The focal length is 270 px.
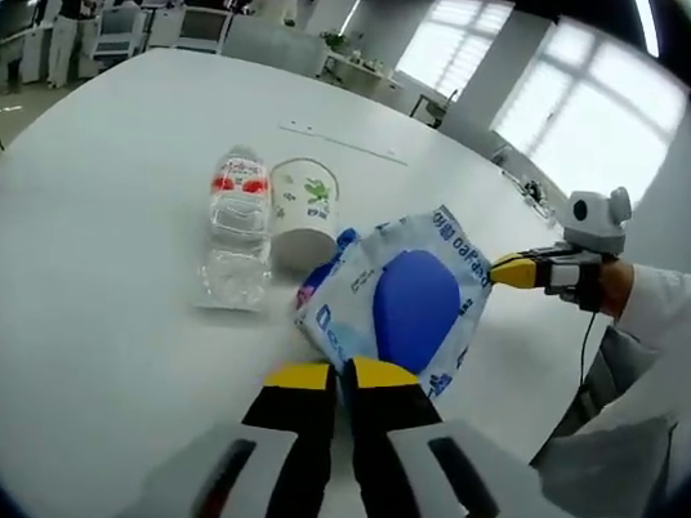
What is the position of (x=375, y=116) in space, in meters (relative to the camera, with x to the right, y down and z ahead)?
(0.099, -0.457, 0.788)

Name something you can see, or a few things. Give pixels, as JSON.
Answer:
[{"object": "clear plastic bag", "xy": [393, 300]}]

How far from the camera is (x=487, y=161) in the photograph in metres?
1.392

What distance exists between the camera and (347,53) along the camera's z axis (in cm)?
278.9

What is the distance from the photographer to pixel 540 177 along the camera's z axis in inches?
76.42

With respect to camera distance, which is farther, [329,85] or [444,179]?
[329,85]

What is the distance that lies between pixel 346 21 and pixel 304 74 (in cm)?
525.2

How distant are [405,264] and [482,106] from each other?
3.212 metres

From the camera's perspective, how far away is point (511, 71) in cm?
202.0

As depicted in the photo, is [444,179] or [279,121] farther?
[444,179]

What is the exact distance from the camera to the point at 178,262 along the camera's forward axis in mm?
185

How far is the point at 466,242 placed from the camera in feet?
0.820

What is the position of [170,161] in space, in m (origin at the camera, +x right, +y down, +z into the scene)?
(-0.202, -0.108, 0.251)

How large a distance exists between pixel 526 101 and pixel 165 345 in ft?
10.387

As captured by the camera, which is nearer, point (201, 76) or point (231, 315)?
point (231, 315)

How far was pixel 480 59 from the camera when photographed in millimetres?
2411

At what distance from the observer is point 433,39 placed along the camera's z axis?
3.014 metres

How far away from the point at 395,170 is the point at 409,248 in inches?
13.84
